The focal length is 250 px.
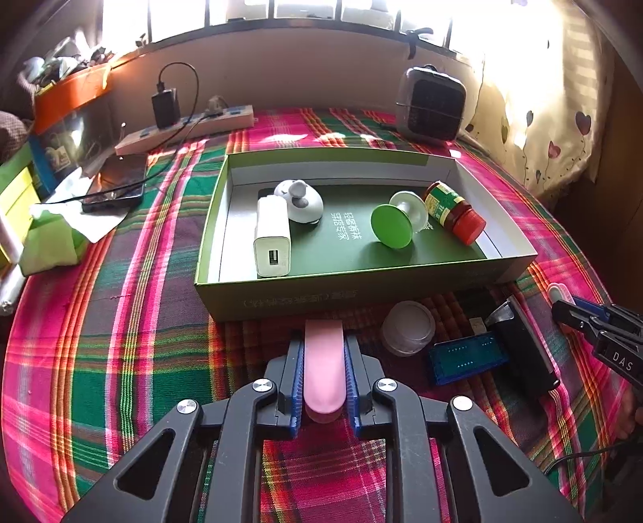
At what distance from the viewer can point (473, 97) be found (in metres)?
0.415

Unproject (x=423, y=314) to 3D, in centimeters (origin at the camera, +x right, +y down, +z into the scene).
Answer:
(5.5, 2.2, 12.5)

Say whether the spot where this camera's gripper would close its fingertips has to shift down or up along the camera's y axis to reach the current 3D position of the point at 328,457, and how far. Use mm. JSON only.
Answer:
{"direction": "down", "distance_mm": 50}

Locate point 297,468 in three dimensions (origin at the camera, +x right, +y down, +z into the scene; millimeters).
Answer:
(-11, 89, 88)

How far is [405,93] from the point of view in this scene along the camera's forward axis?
0.300m

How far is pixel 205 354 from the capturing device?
0.392 ft

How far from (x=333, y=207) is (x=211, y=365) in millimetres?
151

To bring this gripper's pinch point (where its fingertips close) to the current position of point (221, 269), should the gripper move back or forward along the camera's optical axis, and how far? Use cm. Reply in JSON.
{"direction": "forward", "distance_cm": 2.3}

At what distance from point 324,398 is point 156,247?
16.8 cm

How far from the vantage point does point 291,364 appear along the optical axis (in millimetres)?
92

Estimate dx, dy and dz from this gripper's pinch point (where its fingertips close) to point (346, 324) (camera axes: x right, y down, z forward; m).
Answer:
(0.015, -0.006, 0.008)

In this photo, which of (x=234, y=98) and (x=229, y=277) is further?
(x=234, y=98)

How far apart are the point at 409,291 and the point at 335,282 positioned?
0.050 meters

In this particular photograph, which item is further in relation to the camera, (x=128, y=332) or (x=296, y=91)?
(x=296, y=91)

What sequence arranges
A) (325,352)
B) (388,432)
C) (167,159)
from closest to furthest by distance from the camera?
(388,432)
(325,352)
(167,159)

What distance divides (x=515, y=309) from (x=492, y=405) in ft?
0.197

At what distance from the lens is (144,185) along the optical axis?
8.68 inches

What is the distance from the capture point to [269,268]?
146mm

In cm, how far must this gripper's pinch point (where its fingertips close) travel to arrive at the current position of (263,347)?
3.1

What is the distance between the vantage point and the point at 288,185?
0.180 meters

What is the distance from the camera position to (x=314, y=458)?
0.300 feet

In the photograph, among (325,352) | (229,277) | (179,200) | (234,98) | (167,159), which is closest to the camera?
(325,352)

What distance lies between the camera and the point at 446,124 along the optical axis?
1.048 feet

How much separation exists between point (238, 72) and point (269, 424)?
0.578 m

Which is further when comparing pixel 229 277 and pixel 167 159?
pixel 167 159

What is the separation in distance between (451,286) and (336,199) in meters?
0.121

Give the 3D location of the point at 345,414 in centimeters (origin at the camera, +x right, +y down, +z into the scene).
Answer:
(1.2, 6.8, 10.6)
